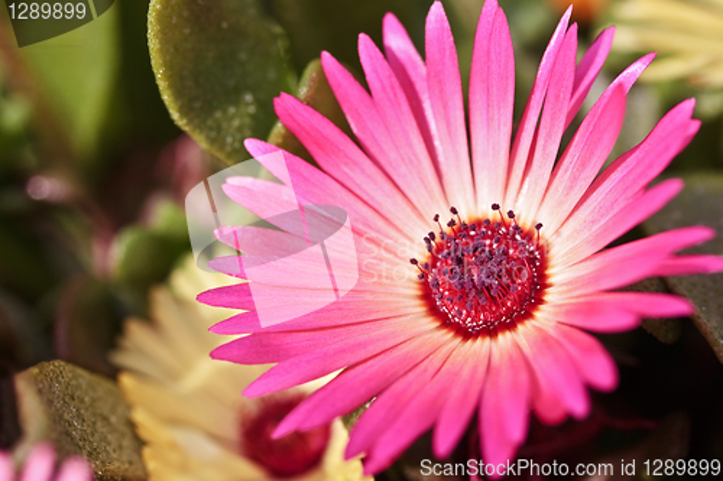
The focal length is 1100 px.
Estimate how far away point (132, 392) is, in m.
0.10
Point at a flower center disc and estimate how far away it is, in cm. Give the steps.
Position in the image: (483, 273)
Opposite edges: (420, 275), (544, 273)
Size in the image = sqrt((544 - 420)^2 + (275 - 273)^2) = 124 px
Actual size: about 1.1 cm
Distance from the camera = focal length * actual size / size in the image = 1100 * 1.1 / 124 = 9.8 cm
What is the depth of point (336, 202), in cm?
8.9
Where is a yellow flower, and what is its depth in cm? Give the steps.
Position in the image: (213, 400)
Opposite edges: (129, 319), (360, 478)
Size in the image = sqrt((360 - 129)^2 + (478 - 319)^2) = 280 px
Actual size: about 2.5 cm
Distance from the camera = focal length * actual size / size in the image = 1100 * 2.5 / 280 = 9.8 cm
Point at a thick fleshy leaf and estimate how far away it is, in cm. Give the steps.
Position in the image: (78, 419)
Opposite edges: (20, 373), (146, 475)
Size in the image = sqrt((146 - 20)^2 + (475 - 373)^2) = 162 px
Actual size: about 1.3 cm
Distance from the camera = focal length * actual size / size in the image = 1100 * 1.3 / 162 = 8.8 cm
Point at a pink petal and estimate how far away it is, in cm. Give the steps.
Position in the image: (305, 341)
Opposite edges: (211, 356), (417, 321)
Size in the image = sqrt((417 - 211)^2 + (356 - 321)^2) = 209 px
Actual size: about 1.5 cm
Distance from the camera = focal length * actual size / size in the image = 1100 * 1.5 / 209 = 7.9 cm
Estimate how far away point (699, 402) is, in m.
0.10
